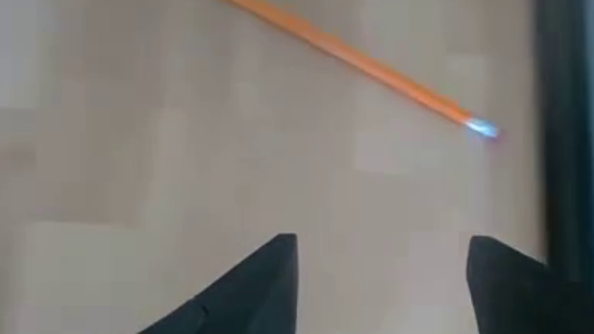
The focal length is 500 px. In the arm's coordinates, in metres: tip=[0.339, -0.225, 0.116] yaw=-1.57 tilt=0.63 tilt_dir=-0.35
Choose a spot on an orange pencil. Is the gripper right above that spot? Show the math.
Orange pencil: pixel (322, 42)
Where the gripper would land: (291, 288)
Error right in the image ≈ 0.012 m
Error up in the image ≈ 0.117 m
Image right, in the arm's axes = (cos(yaw), sin(yaw)) = (cos(-1.57), sin(-1.57)) = (0.001, -1.000)
Image up, in the arm's axes = (-sin(yaw), cos(yaw)) = (1.000, 0.001)
Move = error right · image right + error up · image up = 0.012 · (0.001, -1.000) + 0.117 · (1.000, 0.001) = (0.117, -0.012) m
Target = tip + move = (0.339, -0.225) + (0.117, -0.012) = (0.456, -0.237) m
Length of the move = √(0.117² + (-0.012)²) = 0.118 m
Lined up (within 0.02 m)? 0.118 ≥ 0.02, so no
